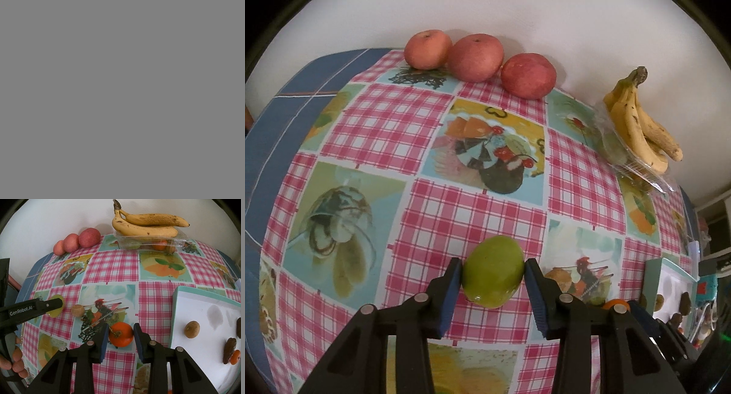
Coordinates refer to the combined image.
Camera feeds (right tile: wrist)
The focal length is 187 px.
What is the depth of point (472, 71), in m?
0.19
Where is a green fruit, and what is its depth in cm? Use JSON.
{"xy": [492, 271], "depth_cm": 10.2}
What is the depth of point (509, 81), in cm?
20.4
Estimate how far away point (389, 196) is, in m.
0.14
